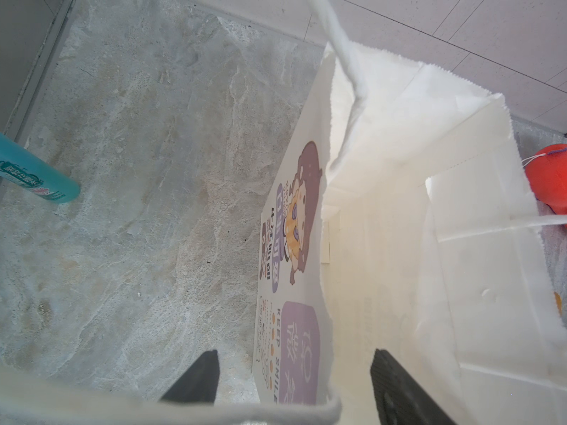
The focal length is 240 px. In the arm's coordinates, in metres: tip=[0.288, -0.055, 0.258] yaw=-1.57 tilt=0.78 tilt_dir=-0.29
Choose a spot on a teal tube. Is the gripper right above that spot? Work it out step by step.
Teal tube: pixel (34, 182)
Where the gripper would land: (244, 316)
Error right in the picture ≈ -0.225 m
Error up in the picture ≈ 0.133 m
Picture right, in the arm's axes = (cos(yaw), sin(yaw)) = (cos(-1.57), sin(-1.57)) = (0.001, -1.000)
Picture up, in the arm's axes = (-sin(yaw), cos(yaw)) = (1.000, 0.001)
Move = error right × picture right + error up × picture up = -0.225 × (0.001, -1.000) + 0.133 × (1.000, 0.001) = (0.133, 0.225) m
Target = tip + move = (0.288, -0.055) + (0.133, 0.225) = (0.421, 0.170) m
Length of the move = √(0.133² + 0.225²) = 0.261 m
Lined up (within 0.02 m)? 0.261 ≥ 0.02, so no
